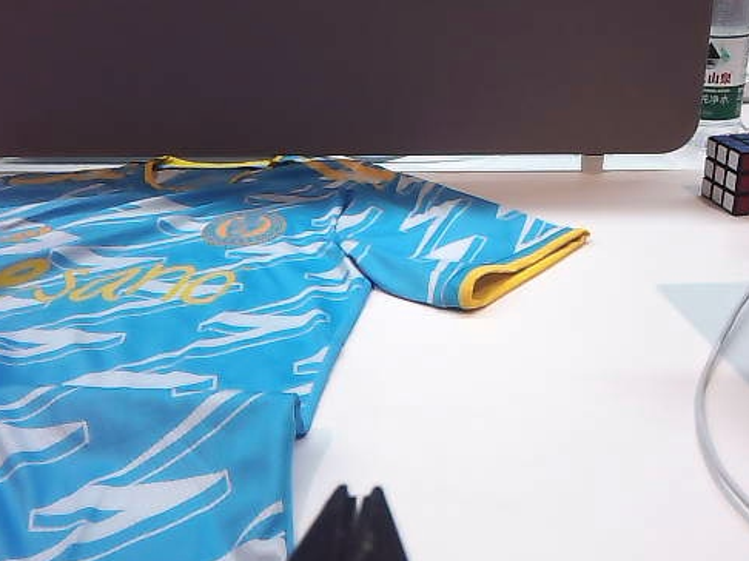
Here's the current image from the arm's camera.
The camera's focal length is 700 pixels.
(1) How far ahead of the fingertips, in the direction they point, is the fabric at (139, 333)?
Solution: roughly 305 mm
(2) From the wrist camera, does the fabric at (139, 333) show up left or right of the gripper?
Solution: left
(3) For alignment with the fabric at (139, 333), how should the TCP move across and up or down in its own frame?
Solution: left by 194 mm / down by 218 mm
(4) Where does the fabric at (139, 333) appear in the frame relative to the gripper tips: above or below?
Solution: above
